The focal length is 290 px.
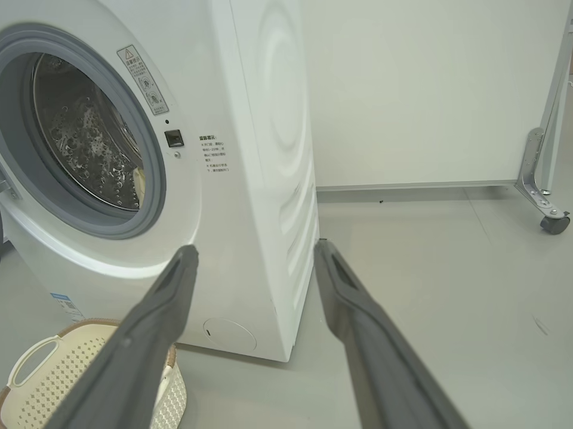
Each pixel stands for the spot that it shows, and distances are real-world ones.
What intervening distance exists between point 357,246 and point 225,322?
0.488 metres

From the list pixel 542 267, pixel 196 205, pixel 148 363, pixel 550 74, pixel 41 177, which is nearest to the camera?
pixel 148 363

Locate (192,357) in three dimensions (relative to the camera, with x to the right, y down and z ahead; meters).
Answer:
(-0.205, 0.313, 0.621)

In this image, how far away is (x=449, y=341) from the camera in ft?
1.987

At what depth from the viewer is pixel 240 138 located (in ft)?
1.112

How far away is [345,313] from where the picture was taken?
0.080 m

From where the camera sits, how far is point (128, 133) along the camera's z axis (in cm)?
55.1

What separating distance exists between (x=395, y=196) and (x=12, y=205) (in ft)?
3.584

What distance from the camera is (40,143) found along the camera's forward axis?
504 mm

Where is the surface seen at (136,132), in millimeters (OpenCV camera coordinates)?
(-198, -109, 369)

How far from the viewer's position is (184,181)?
1.327 ft

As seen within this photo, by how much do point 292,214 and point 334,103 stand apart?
0.489 metres

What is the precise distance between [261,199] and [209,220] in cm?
8.0

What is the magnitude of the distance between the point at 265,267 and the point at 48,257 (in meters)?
0.486

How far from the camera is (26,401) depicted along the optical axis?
0.472 metres

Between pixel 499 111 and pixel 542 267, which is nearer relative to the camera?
pixel 542 267

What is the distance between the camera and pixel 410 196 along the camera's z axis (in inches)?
42.61

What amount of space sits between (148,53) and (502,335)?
77.3cm

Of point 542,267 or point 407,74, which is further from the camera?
point 407,74

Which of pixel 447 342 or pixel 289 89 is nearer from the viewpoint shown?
pixel 289 89

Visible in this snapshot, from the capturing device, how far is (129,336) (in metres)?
0.066

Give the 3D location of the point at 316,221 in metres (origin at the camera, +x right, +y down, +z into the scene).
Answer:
(0.086, 0.021, 0.853)

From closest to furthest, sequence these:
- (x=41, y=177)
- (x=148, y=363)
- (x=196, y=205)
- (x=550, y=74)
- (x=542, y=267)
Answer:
(x=148, y=363) → (x=196, y=205) → (x=41, y=177) → (x=542, y=267) → (x=550, y=74)
